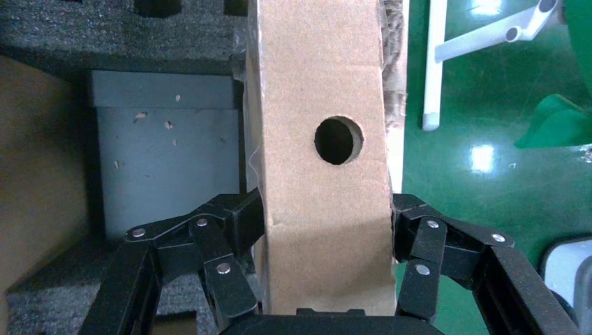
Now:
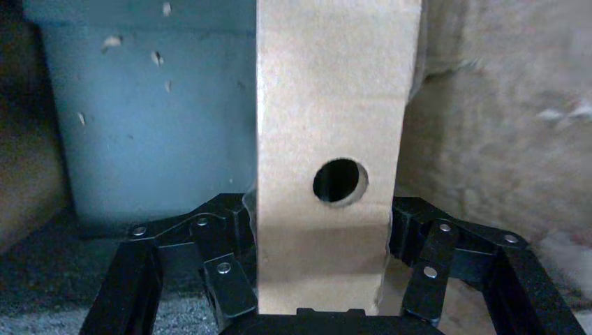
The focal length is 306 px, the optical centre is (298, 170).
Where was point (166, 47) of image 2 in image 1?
[174, 118]
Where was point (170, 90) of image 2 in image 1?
[176, 144]
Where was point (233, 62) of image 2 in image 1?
[217, 126]
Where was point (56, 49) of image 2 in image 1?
[105, 121]
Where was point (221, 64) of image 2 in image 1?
[210, 127]
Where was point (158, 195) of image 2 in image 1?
[164, 216]
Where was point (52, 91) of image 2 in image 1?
[99, 147]
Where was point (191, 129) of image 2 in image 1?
[189, 169]
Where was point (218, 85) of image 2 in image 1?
[208, 140]
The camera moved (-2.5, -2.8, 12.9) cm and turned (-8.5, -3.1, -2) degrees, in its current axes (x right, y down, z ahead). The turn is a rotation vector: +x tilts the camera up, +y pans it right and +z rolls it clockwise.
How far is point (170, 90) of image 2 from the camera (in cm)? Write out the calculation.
Match in image 1: (176, 144)
Lens distortion: small
Without the rotation = (176, 144) rotated by (8.5, 3.1, 2) degrees = (194, 94)
Disparity in x = 194 − 170 = 24 px
Pixels from centre = 194 − 298 = -104 px
Depth = (focal length × move right − pixels from centre × move ahead) ÷ disparity = (306 × (-2.5) − (-104) × 12.9) ÷ 24 = (-765 − (-1341.6)) ÷ 24 = 576.6 ÷ 24 = 24.0 cm
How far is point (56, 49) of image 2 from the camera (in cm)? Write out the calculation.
Match in image 1: (105, 121)
Lens distortion: small
Without the rotation = (105, 121) rotated by (8.5, 3.1, 2) degrees = (124, 69)
Disparity in x = 124 − 56 = 68 px
Pixels from centre = 124 − 298 = -174 px
Depth = (focal length × move right − pixels from centre × move ahead) ÷ disparity = (306 × (-2.5) − (-174) × 12.9) ÷ 68 = (-765 − (-2244.6)) ÷ 68 = 1479.6 ÷ 68 = 21.8 cm
